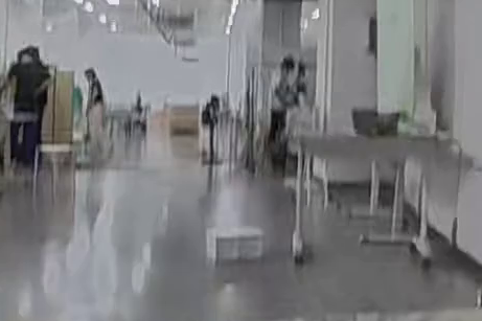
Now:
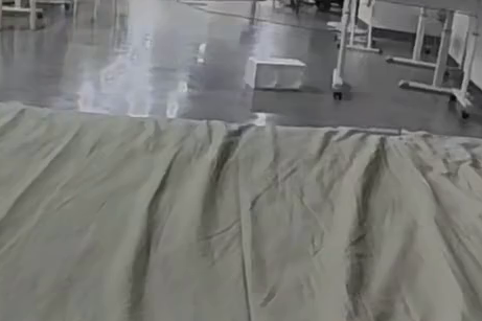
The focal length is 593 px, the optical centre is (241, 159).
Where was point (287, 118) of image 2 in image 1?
[249, 295]
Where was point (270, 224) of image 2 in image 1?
out of view
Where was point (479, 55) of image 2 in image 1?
[434, 199]
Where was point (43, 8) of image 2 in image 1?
[3, 187]
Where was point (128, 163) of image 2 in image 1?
out of view
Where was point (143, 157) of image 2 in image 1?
out of view
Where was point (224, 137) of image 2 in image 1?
out of view
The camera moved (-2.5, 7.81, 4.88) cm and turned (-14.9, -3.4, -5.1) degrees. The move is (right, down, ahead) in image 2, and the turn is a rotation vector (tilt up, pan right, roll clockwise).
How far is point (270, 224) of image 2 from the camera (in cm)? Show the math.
Same point in image 1: out of view, so can't triangulate
Estimated depth: about 65.3 cm
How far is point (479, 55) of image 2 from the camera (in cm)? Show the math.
Same point in image 1: (434, 199)
Lens distortion: too large to triangulate
Estimated depth: about 376.6 cm
